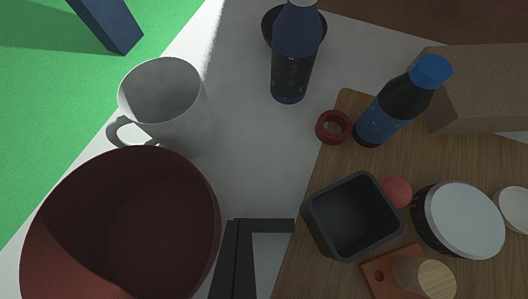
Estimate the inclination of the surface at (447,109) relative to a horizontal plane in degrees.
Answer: 90
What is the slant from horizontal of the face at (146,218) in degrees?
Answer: 0
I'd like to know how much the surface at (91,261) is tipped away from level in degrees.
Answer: 74
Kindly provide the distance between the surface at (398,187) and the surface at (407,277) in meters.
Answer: 0.090
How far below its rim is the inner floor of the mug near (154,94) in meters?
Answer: 0.098
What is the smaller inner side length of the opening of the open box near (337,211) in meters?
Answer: 0.063
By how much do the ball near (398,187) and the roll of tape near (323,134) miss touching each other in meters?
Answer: 0.069
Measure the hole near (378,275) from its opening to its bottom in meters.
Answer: 0.008
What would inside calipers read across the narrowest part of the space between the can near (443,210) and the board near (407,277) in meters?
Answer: 0.010
